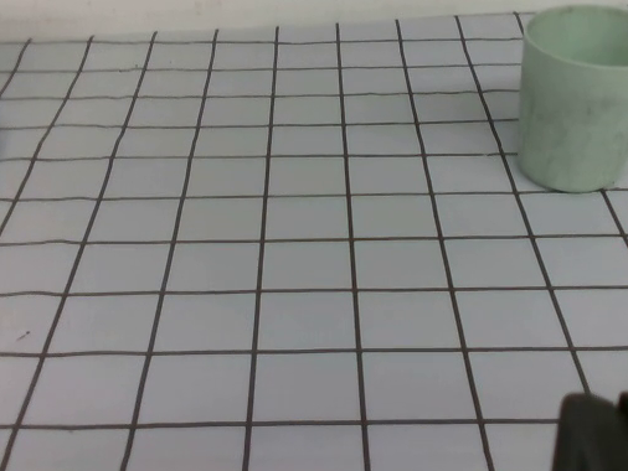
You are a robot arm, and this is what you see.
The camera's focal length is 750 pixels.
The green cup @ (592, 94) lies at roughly 36.6 cm from the camera.
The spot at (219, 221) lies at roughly 39.3 cm from the camera.
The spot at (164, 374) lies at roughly 31.6 cm from the camera.
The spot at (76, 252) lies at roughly 37.3 cm from the camera.
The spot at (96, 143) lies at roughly 44.6 cm from the camera.
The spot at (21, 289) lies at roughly 35.3 cm from the camera.
